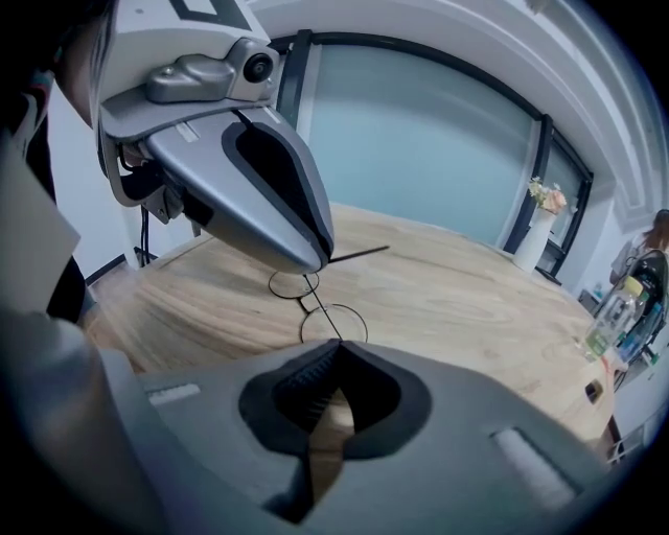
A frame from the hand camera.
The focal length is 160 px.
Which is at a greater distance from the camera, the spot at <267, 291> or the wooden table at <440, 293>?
The wooden table at <440, 293>.
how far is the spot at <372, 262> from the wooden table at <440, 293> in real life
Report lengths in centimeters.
11.2 cm.
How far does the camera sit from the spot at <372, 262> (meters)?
0.249 m.
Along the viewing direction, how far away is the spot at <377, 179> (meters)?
0.882 m.
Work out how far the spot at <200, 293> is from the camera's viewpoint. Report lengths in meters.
0.134 m.
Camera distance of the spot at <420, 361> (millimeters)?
68 mm.
